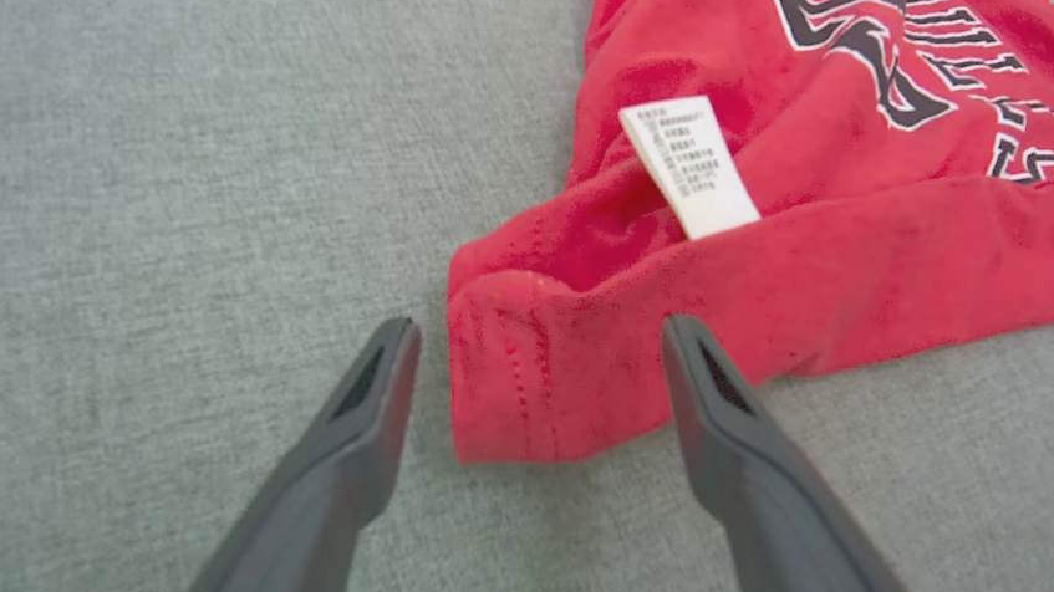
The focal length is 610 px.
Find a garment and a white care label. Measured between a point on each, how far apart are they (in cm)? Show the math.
Garment: at (993, 189), depth ~ 18.2 cm
White care label: at (672, 127), depth ~ 13.2 cm
Difference across the image ~ 11.1 cm
Depth difference = 18.2 - 13.2 = 5.0 cm
Straight-line distance = sqrt(difference across the image**2 + depth difference**2) = sqrt(11.1**2 + 5.0**2) = 12.2 cm
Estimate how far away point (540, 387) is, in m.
0.113
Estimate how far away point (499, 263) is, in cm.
12.4
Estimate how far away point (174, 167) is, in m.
0.135
